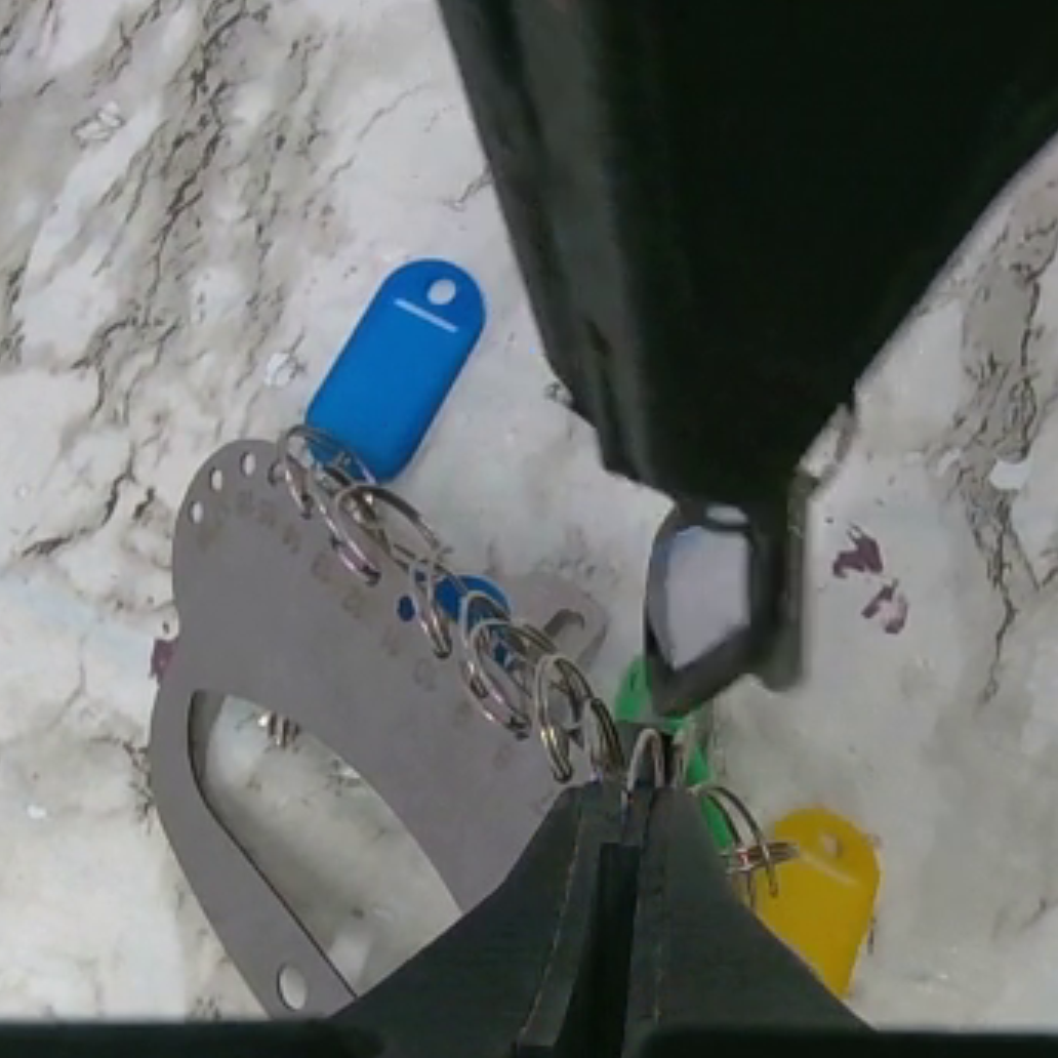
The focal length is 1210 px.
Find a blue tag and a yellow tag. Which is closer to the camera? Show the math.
Blue tag: at (379, 401), depth: about 23.7 cm
Yellow tag: at (816, 911), depth: about 20.9 cm
Comparison: 20.9 < 23.7
Closer to the camera: yellow tag
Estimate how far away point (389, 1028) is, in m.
0.077
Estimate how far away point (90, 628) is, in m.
0.237
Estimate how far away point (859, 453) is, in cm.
23.6
